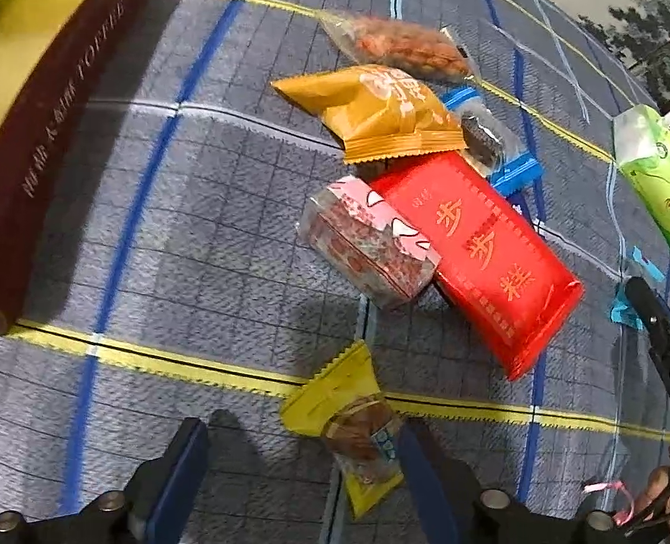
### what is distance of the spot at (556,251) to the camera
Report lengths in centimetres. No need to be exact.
From the lens, the spot at (556,251) is about 21 centimetres away.

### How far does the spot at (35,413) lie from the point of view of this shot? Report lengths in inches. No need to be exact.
The distance between the lens and the spot at (35,413) is 4 inches.

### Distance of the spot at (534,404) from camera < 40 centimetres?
yes

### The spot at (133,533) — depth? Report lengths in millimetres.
In camera coordinates, the spot at (133,533) has a depth of 57 millimetres.

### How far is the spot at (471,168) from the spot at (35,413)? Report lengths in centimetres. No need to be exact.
The direct distance between the spot at (471,168) and the spot at (35,413) works out to 21 centimetres.

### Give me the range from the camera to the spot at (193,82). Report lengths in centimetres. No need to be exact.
In this image, the depth of the spot at (193,82) is roughly 16 centimetres.

